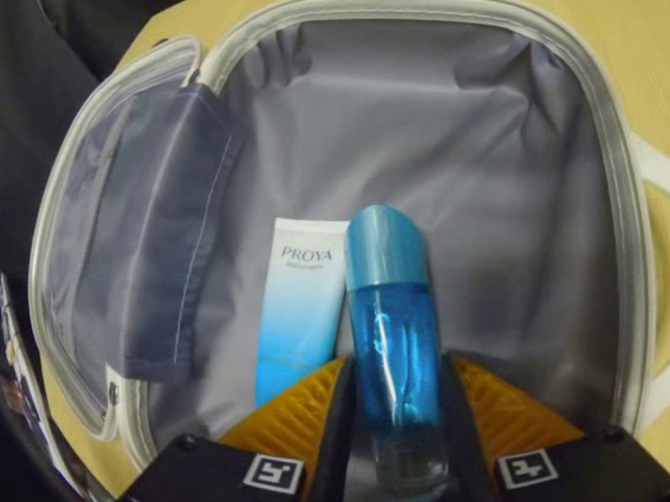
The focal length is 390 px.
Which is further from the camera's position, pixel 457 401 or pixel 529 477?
pixel 457 401

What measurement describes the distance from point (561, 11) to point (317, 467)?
40.5 cm

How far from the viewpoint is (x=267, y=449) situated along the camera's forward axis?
0.09 m

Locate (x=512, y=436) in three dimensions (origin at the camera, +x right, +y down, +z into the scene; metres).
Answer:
(0.045, 0.057, 0.085)

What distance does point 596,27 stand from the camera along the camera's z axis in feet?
0.76

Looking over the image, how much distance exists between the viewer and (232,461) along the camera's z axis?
7.9 cm

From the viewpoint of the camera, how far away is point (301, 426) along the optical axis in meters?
0.10

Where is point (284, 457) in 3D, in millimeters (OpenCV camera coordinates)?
(-15, 61, 87)

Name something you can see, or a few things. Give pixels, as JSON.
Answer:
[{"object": "blue bottle", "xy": [389, 319]}, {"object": "white-and-blue tube", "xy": [299, 301]}]

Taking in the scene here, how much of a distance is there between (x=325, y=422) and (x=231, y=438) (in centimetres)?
2.9

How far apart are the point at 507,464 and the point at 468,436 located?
21 millimetres

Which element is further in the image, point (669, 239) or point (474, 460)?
point (669, 239)

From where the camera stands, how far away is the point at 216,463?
0.253ft

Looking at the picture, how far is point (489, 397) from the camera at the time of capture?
0.11m

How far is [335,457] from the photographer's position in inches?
3.58

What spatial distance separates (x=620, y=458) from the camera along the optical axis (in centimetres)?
5.7

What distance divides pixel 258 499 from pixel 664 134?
0.32m
